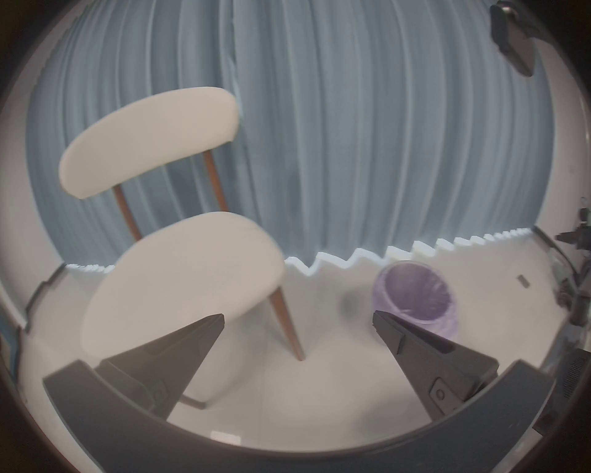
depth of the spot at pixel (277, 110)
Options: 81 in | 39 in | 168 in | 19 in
19 in

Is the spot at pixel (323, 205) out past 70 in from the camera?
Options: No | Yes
No

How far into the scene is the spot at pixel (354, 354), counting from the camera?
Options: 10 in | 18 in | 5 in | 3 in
18 in

